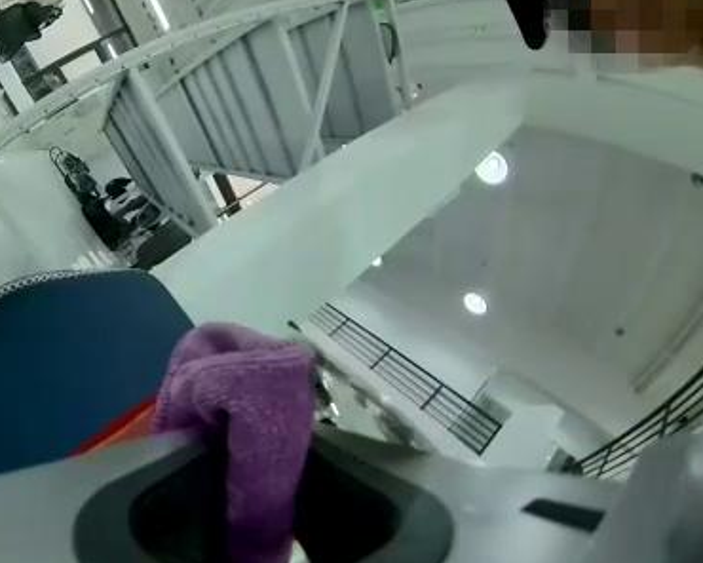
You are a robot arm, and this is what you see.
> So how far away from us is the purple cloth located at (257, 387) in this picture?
That's 0.08 m.
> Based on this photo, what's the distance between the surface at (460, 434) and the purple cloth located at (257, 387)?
Best guess: 6.39 m.
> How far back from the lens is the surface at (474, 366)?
6.19 m or so.
